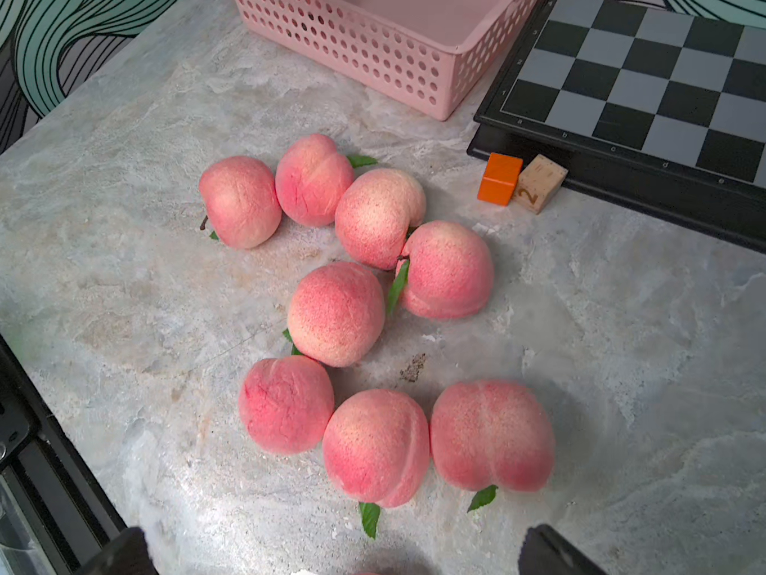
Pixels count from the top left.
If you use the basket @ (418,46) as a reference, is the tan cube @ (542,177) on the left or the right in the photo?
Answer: Right.
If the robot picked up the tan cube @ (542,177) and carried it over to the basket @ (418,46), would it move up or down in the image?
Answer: Up.
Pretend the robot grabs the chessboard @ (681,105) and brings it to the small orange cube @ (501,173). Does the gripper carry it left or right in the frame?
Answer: Left.
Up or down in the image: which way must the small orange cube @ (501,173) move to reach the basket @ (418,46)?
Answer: Up.
